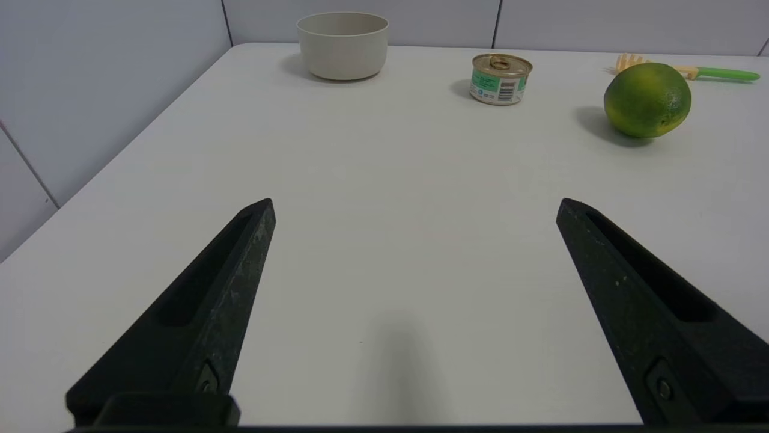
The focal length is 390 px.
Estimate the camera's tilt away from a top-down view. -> Approximately 50°.
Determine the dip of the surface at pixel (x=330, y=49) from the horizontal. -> Approximately 82°.
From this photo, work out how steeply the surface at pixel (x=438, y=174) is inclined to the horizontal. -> Approximately 0°.
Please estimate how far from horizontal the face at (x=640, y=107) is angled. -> Approximately 80°.
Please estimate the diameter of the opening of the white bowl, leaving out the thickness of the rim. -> Approximately 10.5 centimeters.
